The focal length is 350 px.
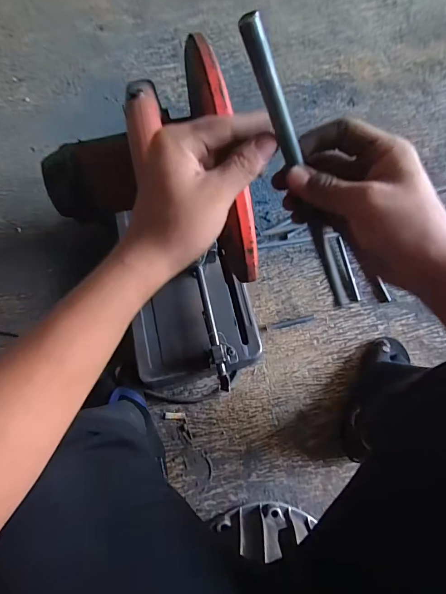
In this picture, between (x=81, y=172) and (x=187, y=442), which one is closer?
(x=81, y=172)

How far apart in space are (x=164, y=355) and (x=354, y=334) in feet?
1.403

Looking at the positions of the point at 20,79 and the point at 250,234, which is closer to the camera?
the point at 250,234

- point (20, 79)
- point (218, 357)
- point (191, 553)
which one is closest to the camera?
point (191, 553)

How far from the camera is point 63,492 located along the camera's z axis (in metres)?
0.319

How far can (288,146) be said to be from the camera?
22.6 cm

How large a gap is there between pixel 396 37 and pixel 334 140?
3.801 ft

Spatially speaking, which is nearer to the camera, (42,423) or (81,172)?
(42,423)

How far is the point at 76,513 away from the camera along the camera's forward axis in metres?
0.322

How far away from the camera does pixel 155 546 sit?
35.4cm

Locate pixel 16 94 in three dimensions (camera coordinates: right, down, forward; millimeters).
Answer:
(-573, -564, 977)

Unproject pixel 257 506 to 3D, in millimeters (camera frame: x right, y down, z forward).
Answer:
(67, 405, 674)

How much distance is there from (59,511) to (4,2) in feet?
4.603

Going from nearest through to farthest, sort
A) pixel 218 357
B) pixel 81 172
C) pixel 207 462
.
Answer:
pixel 81 172 < pixel 218 357 < pixel 207 462

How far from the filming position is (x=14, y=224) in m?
0.846

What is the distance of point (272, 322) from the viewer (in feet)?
2.584

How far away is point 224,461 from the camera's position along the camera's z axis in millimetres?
706

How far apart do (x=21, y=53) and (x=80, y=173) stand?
0.836 m

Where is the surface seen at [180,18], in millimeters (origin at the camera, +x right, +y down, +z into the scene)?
(-130, -858, 1076)

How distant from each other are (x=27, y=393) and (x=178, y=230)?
130 millimetres

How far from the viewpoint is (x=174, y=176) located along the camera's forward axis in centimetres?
21.2

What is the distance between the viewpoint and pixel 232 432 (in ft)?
2.372

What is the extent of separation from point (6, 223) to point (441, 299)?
3.029ft
